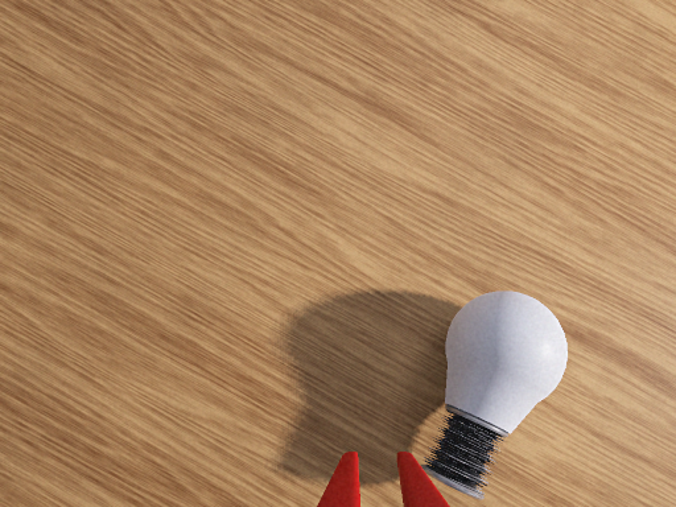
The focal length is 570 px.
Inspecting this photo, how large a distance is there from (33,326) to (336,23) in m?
0.186

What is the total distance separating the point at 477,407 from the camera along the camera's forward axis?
205 mm

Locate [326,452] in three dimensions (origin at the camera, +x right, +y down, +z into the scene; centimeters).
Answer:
(-0.5, 8.1, 23.1)

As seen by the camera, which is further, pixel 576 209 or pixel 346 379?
pixel 576 209

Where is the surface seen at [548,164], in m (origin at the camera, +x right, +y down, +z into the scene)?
(0.097, -0.041, 0.262)

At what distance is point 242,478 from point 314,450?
3.1 centimetres

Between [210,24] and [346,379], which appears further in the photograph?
[210,24]

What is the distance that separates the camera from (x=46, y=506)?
21.9 centimetres

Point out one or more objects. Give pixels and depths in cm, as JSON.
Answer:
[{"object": "bulb", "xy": [493, 380], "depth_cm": 20.3}]

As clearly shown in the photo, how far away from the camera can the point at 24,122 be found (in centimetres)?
24.4

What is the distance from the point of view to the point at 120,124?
0.248 m

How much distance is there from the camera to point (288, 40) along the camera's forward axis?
262mm

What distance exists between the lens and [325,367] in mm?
237

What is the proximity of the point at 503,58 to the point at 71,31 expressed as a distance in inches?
7.76

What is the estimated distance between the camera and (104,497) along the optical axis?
22.1 cm

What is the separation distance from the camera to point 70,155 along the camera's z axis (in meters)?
0.244

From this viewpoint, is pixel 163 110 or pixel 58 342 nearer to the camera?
pixel 58 342

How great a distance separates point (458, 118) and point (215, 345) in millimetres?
148
